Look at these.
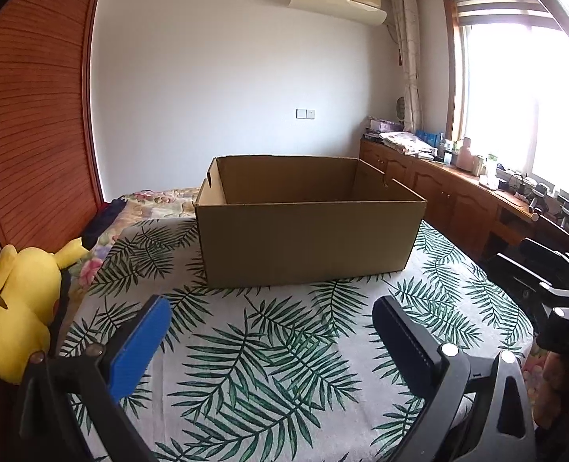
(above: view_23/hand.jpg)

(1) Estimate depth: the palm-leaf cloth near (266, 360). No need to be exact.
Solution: Approximately 22 cm.
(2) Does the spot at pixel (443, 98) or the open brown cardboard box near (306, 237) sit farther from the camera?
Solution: The spot at pixel (443, 98).
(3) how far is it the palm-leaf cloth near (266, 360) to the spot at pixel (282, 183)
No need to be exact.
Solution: Approximately 35 cm.
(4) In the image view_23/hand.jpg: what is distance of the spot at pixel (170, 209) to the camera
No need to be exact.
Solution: Approximately 106 cm.
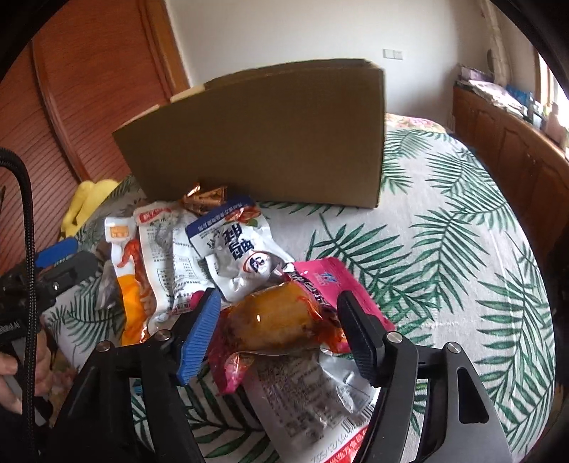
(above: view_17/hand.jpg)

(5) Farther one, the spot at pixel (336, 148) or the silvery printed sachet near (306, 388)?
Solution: The spot at pixel (336, 148).
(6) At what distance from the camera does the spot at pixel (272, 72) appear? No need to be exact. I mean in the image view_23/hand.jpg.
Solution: Approximately 172 cm.
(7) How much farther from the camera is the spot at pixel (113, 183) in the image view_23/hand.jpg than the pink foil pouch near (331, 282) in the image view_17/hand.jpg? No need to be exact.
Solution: 169 cm.
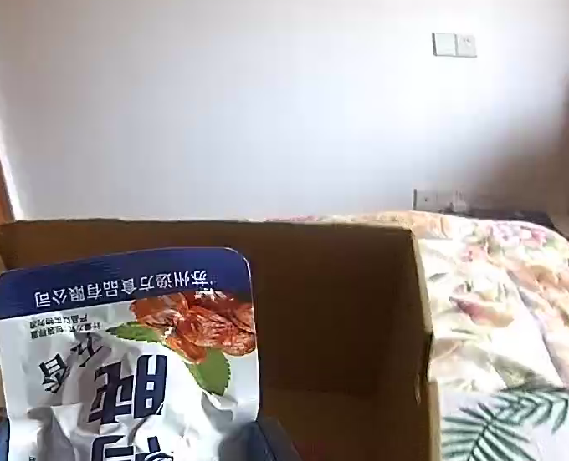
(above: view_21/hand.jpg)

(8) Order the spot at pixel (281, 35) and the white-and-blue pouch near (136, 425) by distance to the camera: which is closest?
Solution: The white-and-blue pouch near (136, 425).
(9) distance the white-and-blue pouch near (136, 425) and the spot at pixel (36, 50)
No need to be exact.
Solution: Approximately 219 cm.
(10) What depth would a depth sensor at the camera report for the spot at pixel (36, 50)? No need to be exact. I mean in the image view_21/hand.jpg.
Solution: Approximately 189 cm.
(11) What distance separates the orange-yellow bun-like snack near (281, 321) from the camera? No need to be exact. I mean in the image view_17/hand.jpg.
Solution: Approximately 10 cm.
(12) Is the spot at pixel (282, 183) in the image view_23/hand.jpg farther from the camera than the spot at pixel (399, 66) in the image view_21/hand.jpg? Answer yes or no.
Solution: No.
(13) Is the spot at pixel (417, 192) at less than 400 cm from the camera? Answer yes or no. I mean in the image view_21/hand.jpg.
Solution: Yes.
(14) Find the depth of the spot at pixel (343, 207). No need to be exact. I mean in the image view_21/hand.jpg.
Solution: Approximately 206 cm.
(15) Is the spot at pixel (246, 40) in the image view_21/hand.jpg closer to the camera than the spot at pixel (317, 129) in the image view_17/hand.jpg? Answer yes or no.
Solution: No.
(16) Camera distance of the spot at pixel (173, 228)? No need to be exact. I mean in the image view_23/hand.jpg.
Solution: Approximately 44 cm.
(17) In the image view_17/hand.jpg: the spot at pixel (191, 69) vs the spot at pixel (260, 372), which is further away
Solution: The spot at pixel (191, 69).
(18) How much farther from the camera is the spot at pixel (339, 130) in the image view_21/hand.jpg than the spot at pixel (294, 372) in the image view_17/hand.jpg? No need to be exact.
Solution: 185 cm.
